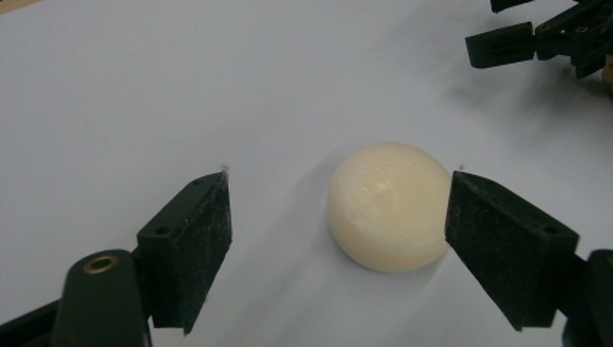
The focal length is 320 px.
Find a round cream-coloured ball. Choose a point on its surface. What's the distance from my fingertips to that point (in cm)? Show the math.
Where the fingertips would meet: at (333, 194), depth ≈ 11.4 cm
Round cream-coloured ball: at (388, 207), depth ≈ 14.7 cm
Forward = object depth − fingertip depth = 14.7 − 11.4 = 3.3 cm
Right of the fingertips ≈ 2.9 cm
Down from the fingertips ≈ 0.8 cm
Distance = √(forward² + right² + down²) = √(3.3² + 2.9² + 0.8²) = 4.5 cm
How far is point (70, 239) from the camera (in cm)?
16.9
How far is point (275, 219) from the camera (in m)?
0.18
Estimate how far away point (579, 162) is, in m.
0.21
